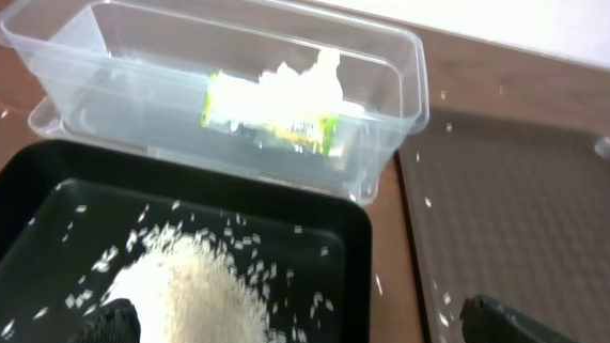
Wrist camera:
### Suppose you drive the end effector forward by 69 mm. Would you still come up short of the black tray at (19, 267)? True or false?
True

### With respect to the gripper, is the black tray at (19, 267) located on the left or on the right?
Left

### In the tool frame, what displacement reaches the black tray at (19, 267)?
Left 200 mm, then down 85 mm, then forward 127 mm

